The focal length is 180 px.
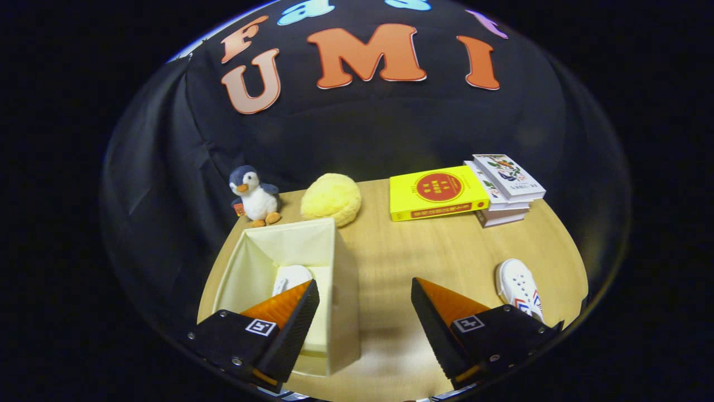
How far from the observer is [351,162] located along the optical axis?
2.273 feet

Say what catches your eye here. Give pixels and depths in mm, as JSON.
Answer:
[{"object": "open storage box", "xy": [290, 251], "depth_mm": 337}]

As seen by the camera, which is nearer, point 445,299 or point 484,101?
point 445,299

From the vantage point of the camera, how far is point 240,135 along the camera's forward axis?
25.55 inches

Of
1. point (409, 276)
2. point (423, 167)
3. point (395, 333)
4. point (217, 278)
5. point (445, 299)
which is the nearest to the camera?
point (445, 299)

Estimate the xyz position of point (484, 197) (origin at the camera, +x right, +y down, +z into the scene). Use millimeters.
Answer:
(305, -30, 387)

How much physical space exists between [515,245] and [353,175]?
0.635 metres

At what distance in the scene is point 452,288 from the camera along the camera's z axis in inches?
11.90

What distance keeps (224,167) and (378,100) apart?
32.93 inches

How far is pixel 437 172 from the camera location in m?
0.528

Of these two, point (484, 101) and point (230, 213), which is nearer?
point (484, 101)

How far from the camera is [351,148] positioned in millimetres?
653

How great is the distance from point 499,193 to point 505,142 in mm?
370

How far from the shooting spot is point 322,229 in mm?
288

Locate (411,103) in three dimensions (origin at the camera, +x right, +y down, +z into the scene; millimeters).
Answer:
(165, -404, 505)

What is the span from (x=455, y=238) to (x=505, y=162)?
374 mm

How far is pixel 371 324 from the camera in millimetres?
272

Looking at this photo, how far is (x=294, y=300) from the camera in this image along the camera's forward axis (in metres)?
0.106
